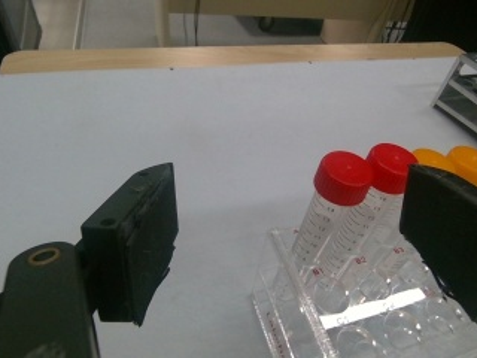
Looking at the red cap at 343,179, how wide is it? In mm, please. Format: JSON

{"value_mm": 20}

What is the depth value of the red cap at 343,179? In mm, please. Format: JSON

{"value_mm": 118}

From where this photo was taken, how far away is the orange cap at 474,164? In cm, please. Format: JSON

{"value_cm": 14.6}

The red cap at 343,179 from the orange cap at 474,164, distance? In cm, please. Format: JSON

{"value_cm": 7.4}

